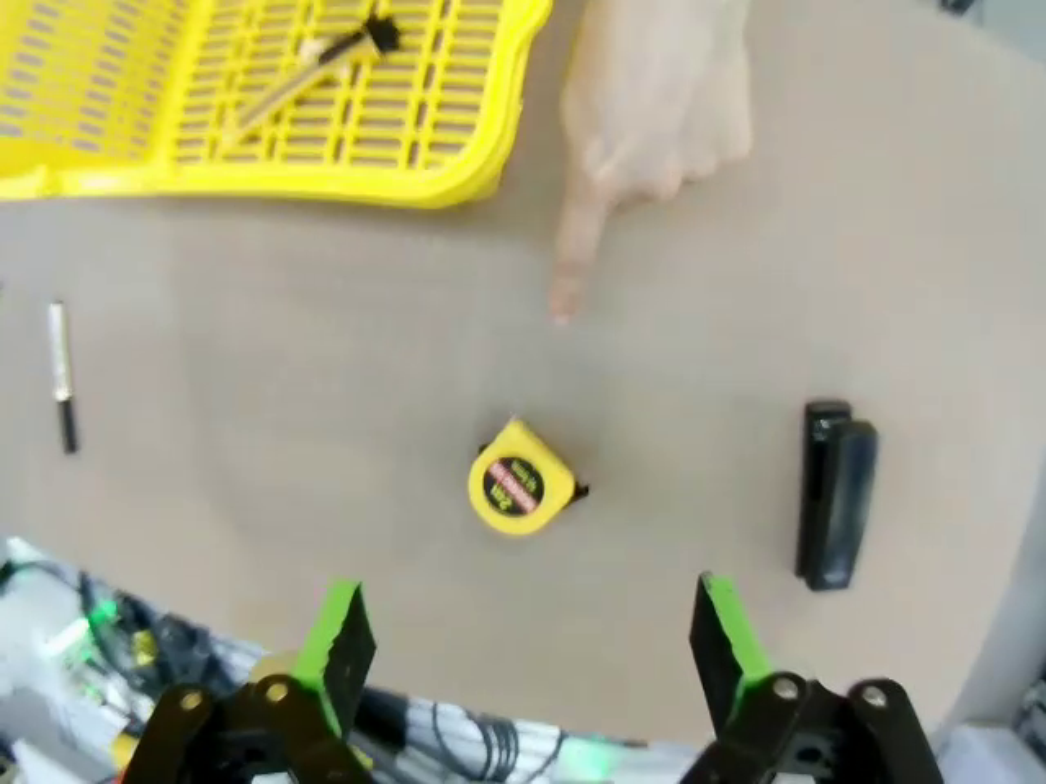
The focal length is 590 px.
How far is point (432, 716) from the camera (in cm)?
57.7
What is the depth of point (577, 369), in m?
0.37
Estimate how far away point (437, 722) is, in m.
0.58
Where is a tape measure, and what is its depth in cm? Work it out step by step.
Position in the image: (520, 485)
Opposite edges: (482, 450), (551, 518)
Size in the image = sqrt((551 - 482)^2 + (518 - 450)^2) = 97 px
True size ≈ 5.9 cm
Distance from the camera = focal length * true size / size in the image = 590 * 5.9 / 97 = 35.9 cm
